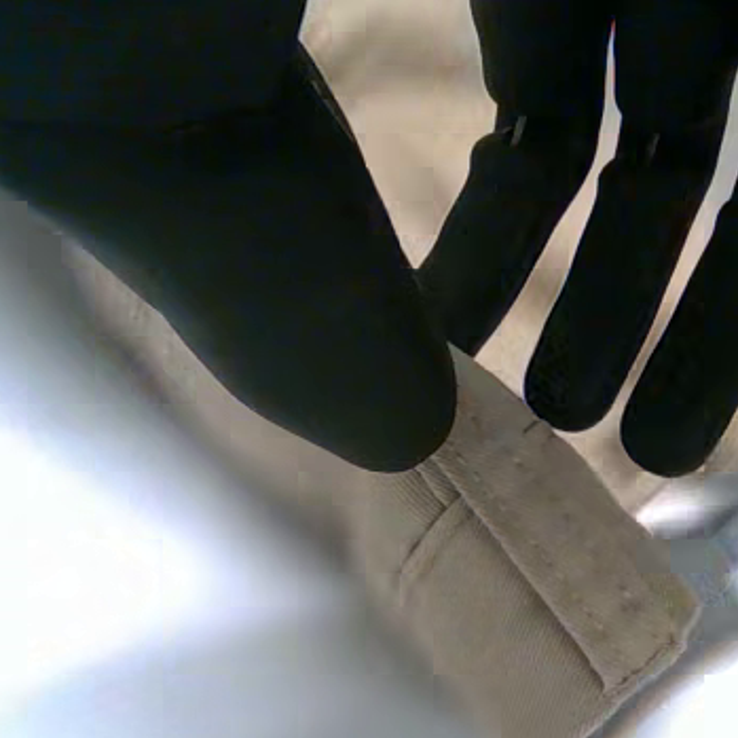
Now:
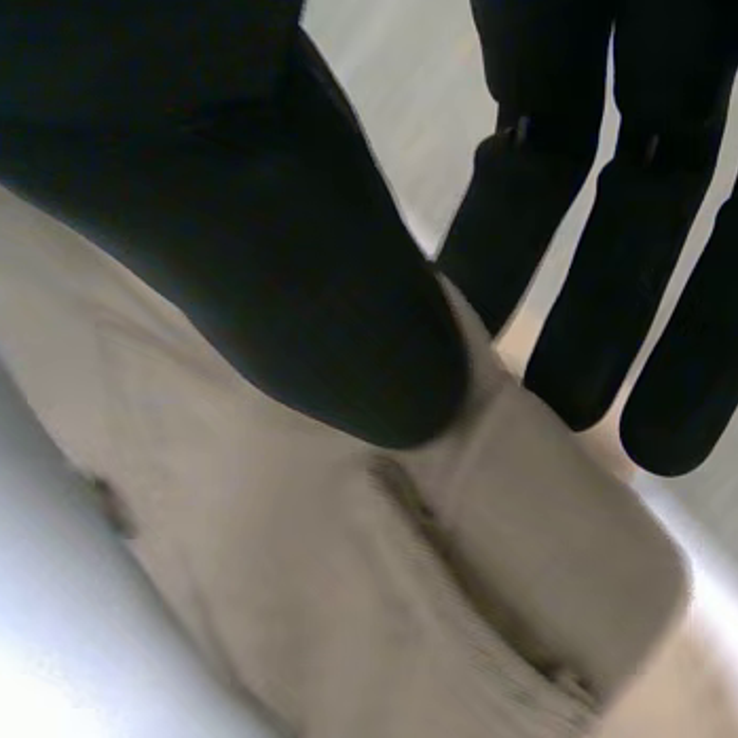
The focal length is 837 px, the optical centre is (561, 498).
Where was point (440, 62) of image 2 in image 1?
out of view
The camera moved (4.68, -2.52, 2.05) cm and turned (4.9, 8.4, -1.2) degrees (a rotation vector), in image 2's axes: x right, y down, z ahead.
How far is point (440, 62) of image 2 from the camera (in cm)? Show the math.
In image 1: out of view, so can't triangulate
Depth: about 72.7 cm
